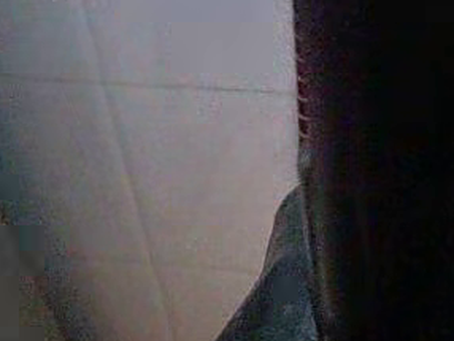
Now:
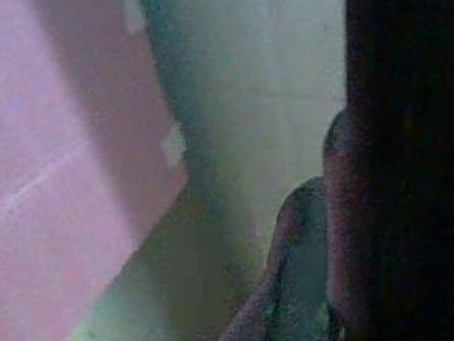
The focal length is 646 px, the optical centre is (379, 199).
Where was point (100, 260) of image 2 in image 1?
out of view
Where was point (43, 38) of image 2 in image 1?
out of view
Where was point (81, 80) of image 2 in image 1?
out of view
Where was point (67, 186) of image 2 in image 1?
out of view
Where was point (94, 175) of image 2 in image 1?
out of view
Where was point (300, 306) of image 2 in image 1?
on the gripper
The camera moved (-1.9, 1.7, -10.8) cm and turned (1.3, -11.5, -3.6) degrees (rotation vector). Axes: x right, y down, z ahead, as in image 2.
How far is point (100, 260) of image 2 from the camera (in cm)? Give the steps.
Same point in image 1: out of view, so can't triangulate
Depth ≈ 56.4 cm
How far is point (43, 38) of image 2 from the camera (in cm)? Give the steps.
Same point in image 1: out of view, so can't triangulate
Depth ≈ 47.9 cm
